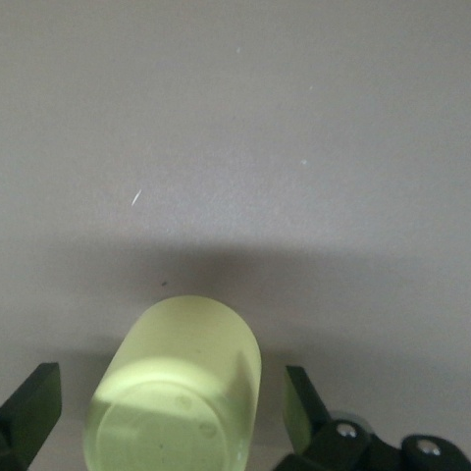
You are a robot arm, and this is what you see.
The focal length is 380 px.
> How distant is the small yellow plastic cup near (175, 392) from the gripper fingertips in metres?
0.04 metres
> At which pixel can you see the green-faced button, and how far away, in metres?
I can't tell, because I don't see any green-faced button.
